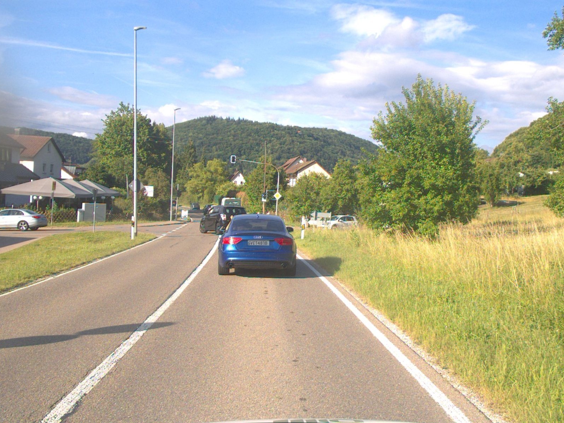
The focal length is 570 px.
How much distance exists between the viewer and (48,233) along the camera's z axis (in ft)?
118

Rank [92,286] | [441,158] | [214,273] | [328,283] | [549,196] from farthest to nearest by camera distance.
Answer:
1. [441,158]
2. [549,196]
3. [214,273]
4. [328,283]
5. [92,286]

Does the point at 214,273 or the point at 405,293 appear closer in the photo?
the point at 405,293

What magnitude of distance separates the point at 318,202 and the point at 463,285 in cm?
4427

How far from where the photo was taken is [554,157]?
20134 mm

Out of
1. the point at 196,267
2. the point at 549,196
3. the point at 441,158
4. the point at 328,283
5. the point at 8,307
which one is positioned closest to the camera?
the point at 8,307

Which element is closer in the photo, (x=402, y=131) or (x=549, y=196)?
(x=549, y=196)

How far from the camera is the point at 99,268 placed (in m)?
14.7

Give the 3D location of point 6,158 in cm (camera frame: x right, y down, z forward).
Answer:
(-2943, -542, 6106)

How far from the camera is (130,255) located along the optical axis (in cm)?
1815

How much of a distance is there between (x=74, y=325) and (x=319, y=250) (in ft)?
42.3

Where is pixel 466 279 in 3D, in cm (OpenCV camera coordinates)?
(347, 121, 1069)

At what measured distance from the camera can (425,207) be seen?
21.3 meters

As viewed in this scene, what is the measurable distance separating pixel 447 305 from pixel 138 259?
36.1 feet

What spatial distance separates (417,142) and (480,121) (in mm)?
2657

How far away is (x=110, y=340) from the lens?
654 cm

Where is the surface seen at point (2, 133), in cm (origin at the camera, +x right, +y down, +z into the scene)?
(-3117, -831, 6384)

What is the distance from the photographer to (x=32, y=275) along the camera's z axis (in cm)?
1258

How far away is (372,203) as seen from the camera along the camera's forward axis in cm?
2474

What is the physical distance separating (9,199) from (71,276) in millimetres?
51581

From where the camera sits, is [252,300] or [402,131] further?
[402,131]

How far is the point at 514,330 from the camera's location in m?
6.31

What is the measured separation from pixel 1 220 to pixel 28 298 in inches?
1250
